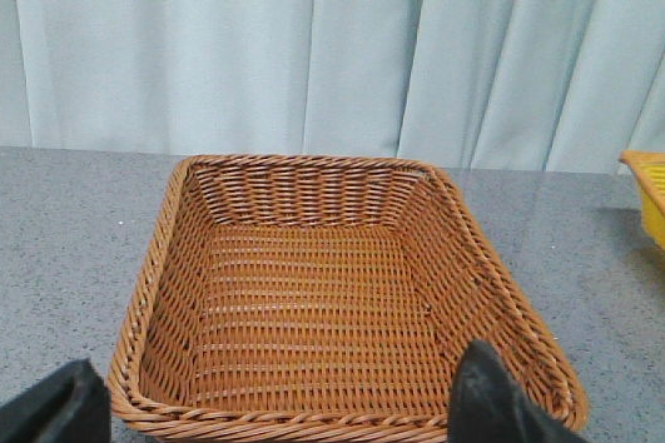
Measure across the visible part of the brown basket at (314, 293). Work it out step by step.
True size: about 24.1 cm
Edge pixels: (126, 316), (529, 305)
Size in pixels = sqrt((529 - 126)^2 + (316 - 305)^2) = 403 px
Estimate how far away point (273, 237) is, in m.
0.553
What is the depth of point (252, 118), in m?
0.714
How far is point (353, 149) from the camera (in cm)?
73.5
